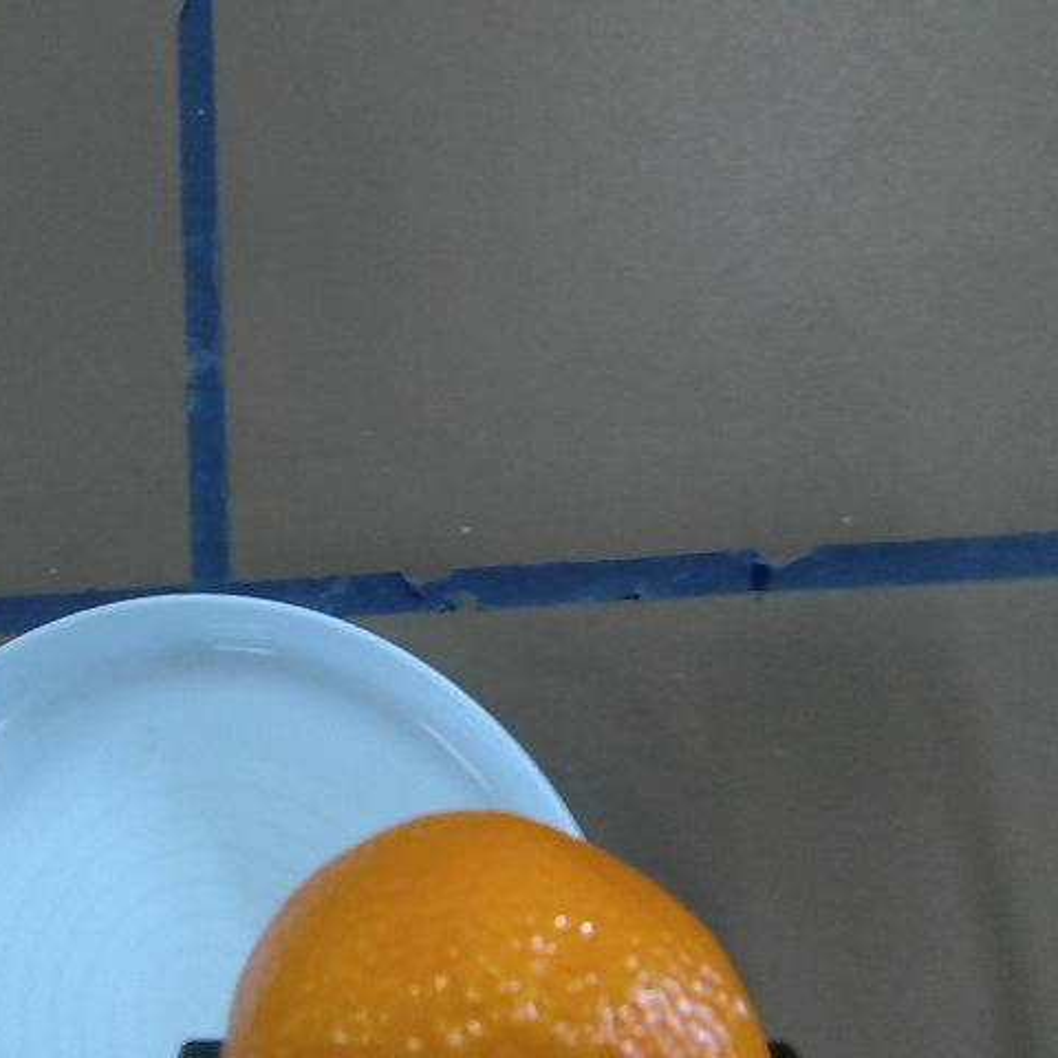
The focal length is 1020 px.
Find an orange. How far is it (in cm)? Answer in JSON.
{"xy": [470, 935], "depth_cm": 14.3}
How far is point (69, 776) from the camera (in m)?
0.238
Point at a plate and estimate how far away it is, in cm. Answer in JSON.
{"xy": [54, 871], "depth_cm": 23.7}
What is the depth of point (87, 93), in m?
0.277
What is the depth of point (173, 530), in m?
0.251
